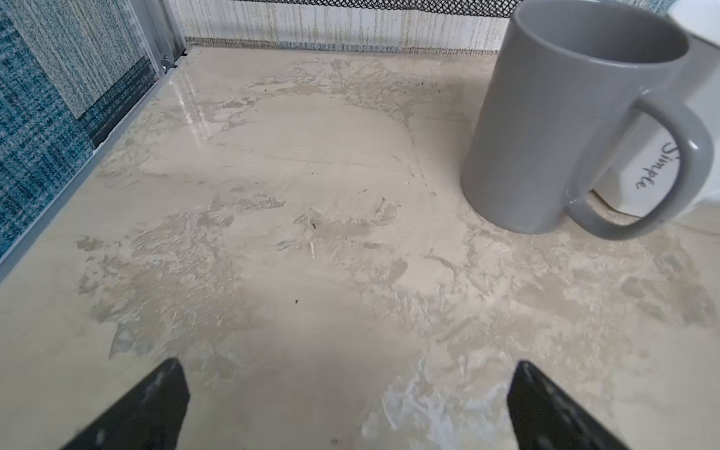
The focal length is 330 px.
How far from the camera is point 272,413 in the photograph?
157 mm

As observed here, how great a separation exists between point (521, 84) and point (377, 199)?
11.2cm

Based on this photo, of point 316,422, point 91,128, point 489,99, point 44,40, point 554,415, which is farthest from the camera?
point 91,128

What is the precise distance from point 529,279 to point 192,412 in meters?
0.190

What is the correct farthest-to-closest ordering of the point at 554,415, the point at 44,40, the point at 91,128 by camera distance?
1. the point at 91,128
2. the point at 44,40
3. the point at 554,415

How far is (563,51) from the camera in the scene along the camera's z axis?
13.8 cm

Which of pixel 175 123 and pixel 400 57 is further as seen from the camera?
pixel 400 57

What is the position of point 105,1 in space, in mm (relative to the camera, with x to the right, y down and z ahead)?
(-276, -228, 328)

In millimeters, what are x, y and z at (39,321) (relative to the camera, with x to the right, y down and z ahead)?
(-174, 48, 178)

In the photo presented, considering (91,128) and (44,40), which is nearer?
(44,40)

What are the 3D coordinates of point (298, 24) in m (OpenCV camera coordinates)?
(-0.074, -0.228, 0.372)

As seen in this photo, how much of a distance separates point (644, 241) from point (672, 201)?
0.091 metres

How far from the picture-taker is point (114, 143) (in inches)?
10.49

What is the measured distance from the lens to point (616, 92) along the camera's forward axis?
14.0 centimetres

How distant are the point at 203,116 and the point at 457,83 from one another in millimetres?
251

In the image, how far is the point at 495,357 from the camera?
173 mm

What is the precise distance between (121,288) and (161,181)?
0.271 ft

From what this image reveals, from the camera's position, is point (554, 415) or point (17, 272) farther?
point (17, 272)

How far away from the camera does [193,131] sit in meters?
0.276

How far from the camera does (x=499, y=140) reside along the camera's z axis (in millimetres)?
188

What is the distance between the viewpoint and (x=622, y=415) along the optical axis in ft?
0.525

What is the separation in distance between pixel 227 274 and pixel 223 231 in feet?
0.104

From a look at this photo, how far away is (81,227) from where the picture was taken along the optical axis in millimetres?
215
